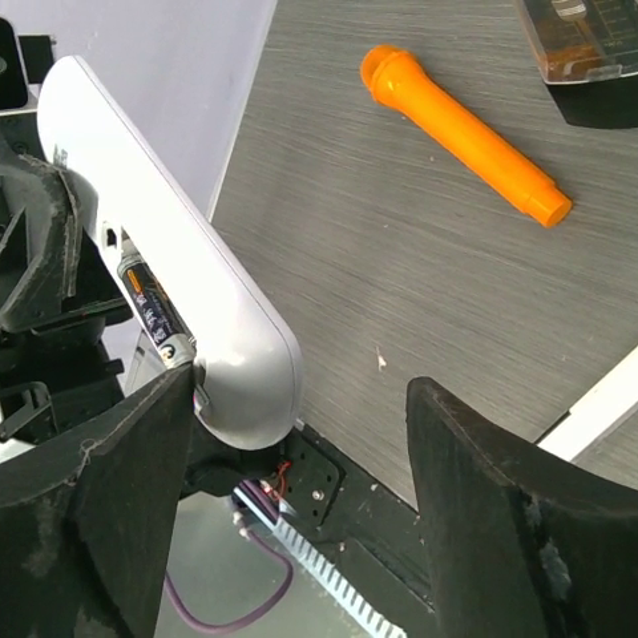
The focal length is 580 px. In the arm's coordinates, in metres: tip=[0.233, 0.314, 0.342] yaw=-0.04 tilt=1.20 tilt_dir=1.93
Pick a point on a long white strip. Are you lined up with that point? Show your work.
Long white strip: pixel (634, 379)
Where the gripper would land if it went straight down: (298, 385)
Offset right in the image: about -0.003 m
Offset up in the image: about 0.014 m
Image right, in the arm's axes = (cos(yaw), sin(yaw)) = (cos(-0.04), sin(-0.04)) = (0.999, -0.040)
Image up, in the arm's axes = (-sin(yaw), cos(yaw)) = (0.040, 0.999)
Move = offset right * image right + offset up * image up = -0.003 * (0.999, -0.040) + 0.014 * (0.040, 0.999) = (-0.002, 0.014) m
Target = tip + move = (0.233, 0.314) + (-0.002, 0.014) = (0.231, 0.328) m
Distance to move = sqrt((-0.002)^2 + 0.014^2) = 0.014 m
Lined up (within 0.02 m)? 0.014 < 0.02, so yes
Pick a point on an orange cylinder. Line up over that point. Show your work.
Orange cylinder: pixel (468, 133)
Where the gripper would land if it went straight down: (298, 385)
Offset right in the image: about -0.103 m (measured in the arm's xy plane; from this camera angle, the point appears right of the landing spot)
Offset up in the image: about 0.210 m
Image right, in the arm's axes = (cos(yaw), sin(yaw)) = (cos(-0.04), sin(-0.04)) = (0.999, -0.040)
Image up, in the arm's axes = (-sin(yaw), cos(yaw)) = (0.040, 0.999)
Move = offset right * image right + offset up * image up = -0.103 * (0.999, -0.040) + 0.210 * (0.040, 0.999) = (-0.094, 0.214) m
Target = tip + move = (0.233, 0.314) + (-0.094, 0.214) = (0.139, 0.528) m
Distance to move = sqrt((-0.094)^2 + 0.214^2) = 0.234 m
Already lined up (within 0.02 m)? 0.234 >= 0.02, so no
